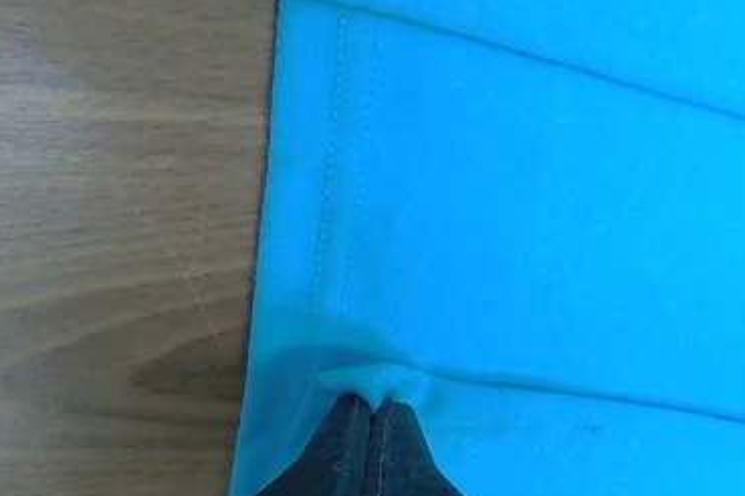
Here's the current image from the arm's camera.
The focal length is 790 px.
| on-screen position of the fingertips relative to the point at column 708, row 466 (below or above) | Above. |
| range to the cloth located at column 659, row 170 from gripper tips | 79mm. |
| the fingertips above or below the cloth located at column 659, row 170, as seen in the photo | Below. |
